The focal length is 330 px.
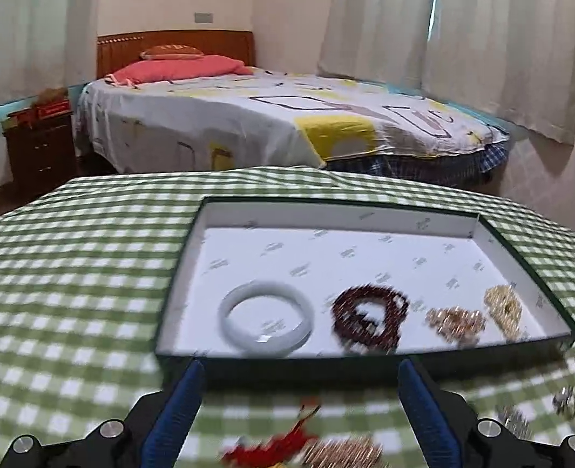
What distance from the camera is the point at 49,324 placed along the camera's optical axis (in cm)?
21.5

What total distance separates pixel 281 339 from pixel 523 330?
0.725 ft

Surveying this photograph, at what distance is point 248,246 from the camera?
326 mm

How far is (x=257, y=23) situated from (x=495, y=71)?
207.0 cm

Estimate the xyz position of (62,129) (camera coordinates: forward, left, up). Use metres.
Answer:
(1.613, 1.351, 0.678)

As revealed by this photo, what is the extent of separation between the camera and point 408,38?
1.594 meters

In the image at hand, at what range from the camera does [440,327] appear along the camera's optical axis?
0.772 ft

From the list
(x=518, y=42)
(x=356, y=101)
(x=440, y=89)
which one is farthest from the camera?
(x=440, y=89)

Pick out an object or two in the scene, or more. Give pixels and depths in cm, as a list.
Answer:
- checked cloth (32, 308): 22.7 cm

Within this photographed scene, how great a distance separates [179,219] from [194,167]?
523mm

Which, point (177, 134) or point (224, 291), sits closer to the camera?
point (224, 291)

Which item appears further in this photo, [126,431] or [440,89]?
[440,89]

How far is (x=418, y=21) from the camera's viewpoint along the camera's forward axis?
1.511m

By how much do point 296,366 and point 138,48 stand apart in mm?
2579

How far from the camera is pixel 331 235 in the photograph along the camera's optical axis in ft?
1.157

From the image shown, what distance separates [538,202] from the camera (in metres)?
1.403

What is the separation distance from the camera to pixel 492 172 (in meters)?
1.548

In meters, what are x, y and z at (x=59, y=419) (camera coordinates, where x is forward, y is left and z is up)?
(0.147, 0.146, -0.108)
